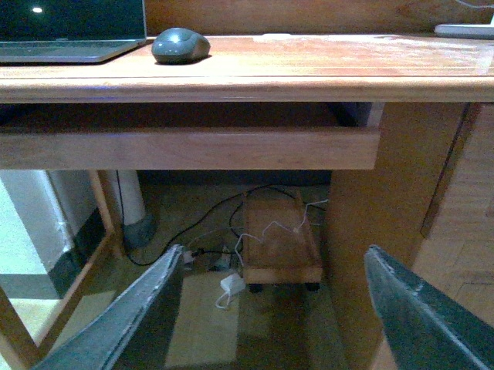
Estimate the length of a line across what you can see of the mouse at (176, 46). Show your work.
Physical span: about 7.8 cm
Endpoints: (151, 46), (210, 46)
Span in pixels = 210 - 151 = 59 px
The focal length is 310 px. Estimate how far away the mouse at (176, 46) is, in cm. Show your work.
Distance = focal length * physical span / span in pixels = 310 * 7.8 / 59 = 41.0 cm
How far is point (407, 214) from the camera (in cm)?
48.6
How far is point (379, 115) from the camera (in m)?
0.349
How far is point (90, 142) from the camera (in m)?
0.353
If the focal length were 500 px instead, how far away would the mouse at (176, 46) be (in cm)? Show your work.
Distance = focal length * physical span / span in pixels = 500 * 7.8 / 59 = 66.1 cm
